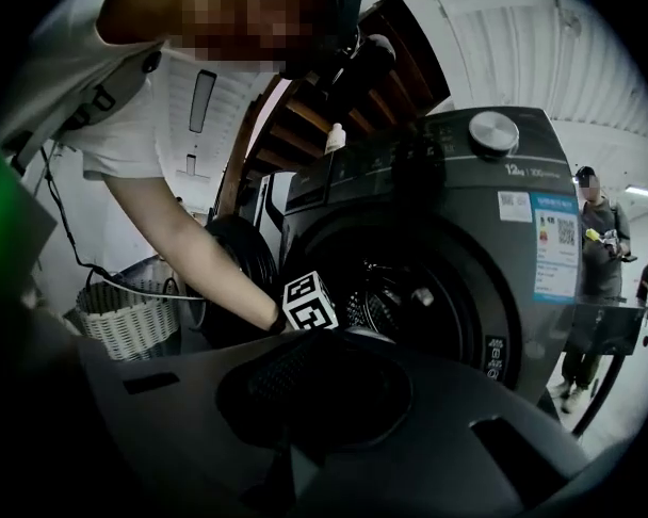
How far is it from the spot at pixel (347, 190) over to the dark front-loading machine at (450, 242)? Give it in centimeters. 18.4
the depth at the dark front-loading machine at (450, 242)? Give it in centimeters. 16.0
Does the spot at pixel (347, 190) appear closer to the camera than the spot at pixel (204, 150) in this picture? Yes
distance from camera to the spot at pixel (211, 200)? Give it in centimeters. 481.2
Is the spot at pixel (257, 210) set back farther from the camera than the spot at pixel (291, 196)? Yes
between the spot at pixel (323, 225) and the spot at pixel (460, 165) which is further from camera spot at pixel (323, 225)
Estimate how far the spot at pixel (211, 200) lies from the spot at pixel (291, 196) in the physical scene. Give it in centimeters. 618.2
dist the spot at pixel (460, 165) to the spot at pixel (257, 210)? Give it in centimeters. 86.6
